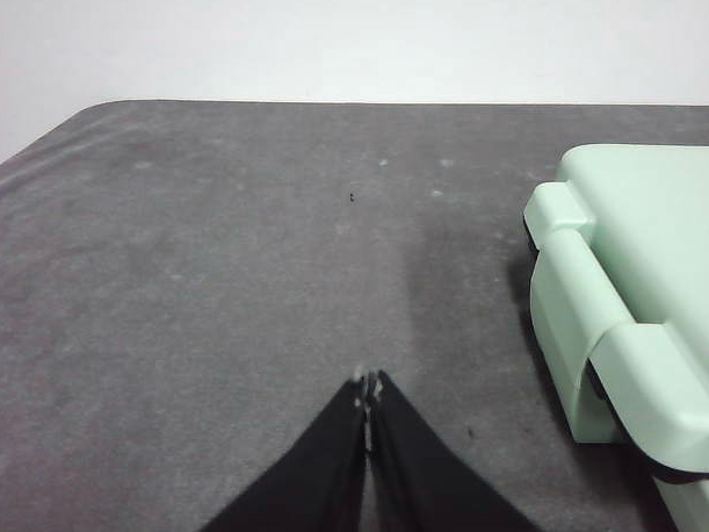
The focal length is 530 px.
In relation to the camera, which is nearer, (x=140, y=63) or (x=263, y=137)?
(x=263, y=137)

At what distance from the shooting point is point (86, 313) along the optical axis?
1.101 feet

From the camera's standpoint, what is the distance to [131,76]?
27.06 inches

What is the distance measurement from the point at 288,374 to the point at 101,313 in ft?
0.440

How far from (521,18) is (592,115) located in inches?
5.77

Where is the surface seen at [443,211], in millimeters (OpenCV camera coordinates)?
(75, -45, 440)

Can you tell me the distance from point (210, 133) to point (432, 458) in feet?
1.920

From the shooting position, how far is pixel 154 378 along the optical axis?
28.8 cm

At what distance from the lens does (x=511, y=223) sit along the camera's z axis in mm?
423

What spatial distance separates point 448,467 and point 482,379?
21.2cm

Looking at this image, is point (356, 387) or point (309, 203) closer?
point (356, 387)

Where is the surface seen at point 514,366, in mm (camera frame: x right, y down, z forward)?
(88, 55, 289)

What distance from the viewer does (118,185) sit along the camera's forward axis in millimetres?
491

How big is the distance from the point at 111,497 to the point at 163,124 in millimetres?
497

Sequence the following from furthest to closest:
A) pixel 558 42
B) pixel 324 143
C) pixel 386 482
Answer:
pixel 558 42 → pixel 324 143 → pixel 386 482

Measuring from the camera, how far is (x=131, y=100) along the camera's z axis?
71.6 centimetres

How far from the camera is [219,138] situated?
59.0cm

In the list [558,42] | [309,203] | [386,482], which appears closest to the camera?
[386,482]

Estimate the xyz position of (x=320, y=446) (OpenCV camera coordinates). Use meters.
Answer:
(-0.006, 0.030, 0.087)

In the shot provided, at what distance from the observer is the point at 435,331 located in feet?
1.036

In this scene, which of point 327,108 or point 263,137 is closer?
point 263,137

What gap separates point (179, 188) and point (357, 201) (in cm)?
16.4

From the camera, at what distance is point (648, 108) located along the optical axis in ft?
2.181
